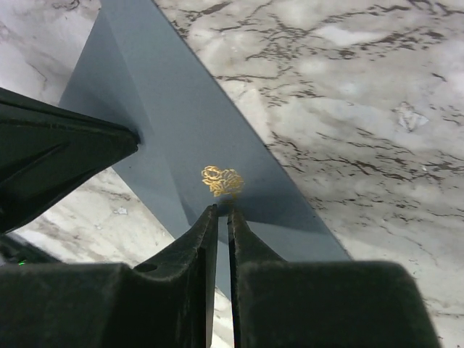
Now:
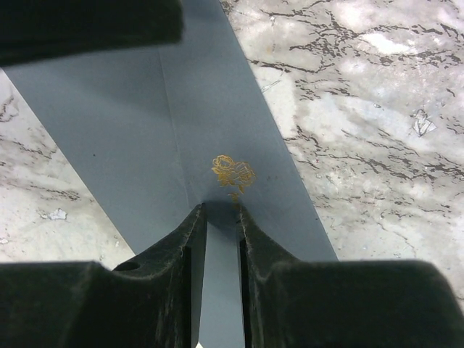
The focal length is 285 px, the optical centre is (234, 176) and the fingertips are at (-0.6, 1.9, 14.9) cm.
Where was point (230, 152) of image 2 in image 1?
[215, 162]
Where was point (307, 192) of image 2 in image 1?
[299, 194]
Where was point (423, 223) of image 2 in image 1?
[438, 229]
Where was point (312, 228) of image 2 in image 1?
[312, 229]
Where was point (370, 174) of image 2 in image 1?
[360, 176]
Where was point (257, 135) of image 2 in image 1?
[237, 144]
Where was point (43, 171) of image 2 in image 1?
[105, 180]
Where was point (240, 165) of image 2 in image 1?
[227, 173]
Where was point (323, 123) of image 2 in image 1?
[297, 127]
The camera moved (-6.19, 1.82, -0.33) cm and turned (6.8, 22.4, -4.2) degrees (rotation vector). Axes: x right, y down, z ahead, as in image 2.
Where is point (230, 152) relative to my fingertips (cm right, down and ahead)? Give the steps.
Match in image 1: (215, 162)
Lens distortion: small
With the camera's turn undone = (215, 162) rotated by (-6.8, -22.4, 4.2) degrees = (94, 191)
Disparity in x = 94 − 230 = -136 px
Pixels from centre = 94 − 234 = -140 px
Depth = (focal length × move right − pixels from centre × move ahead) / disparity = (285 × (-6.19) − (-140) × (-0.33)) / (-136) = (-1764.15 − 46.2) / (-136) = -1810.35 / (-136) = 13.3 cm
Right of the camera = (x − centre x) × depth / focal length = (230 − 234) × 13.3 / 285 = -0.2 cm
Down from the camera = (y − centre y) × depth / focal length = (152 − 176) × 13.3 / 285 = -1.1 cm
Offset = (right, down, depth) − fingertips = (-0.2, -1.1, 13.3) − (-0.6, 1.9, 14.9) = (0.4, -3.0, -1.6) cm
Would the fingertips close on that exact spot? no
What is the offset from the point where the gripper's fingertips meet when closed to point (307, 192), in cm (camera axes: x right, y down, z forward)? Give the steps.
Match in image 1: (299, 194)
Lens distortion: small
With the camera's turn undone = (299, 194) rotated by (-6.8, -22.4, 4.2) degrees = (183, 229)
Disparity in x = 183 − 307 = -124 px
Pixels from centre = 183 − 234 = -51 px
Depth = (focal length × move right − pixels from centre × move ahead) / disparity = (285 × (-6.19) − (-51) × (-0.33)) / (-124) = (-1764.15 − 16.83) / (-124) = -1780.98 / (-124) = 14.4 cm
Right of the camera = (x − centre x) × depth / focal length = (307 − 234) × 14.4 / 285 = 3.7 cm
Down from the camera = (y − centre y) × depth / focal length = (192 − 176) × 14.4 / 285 = 0.8 cm
Offset = (right, down, depth) − fingertips = (3.7, 0.8, 14.4) − (-0.6, 1.9, 14.9) = (4.3, -1.1, -0.5) cm
Would the fingertips close on that exact spot? maybe
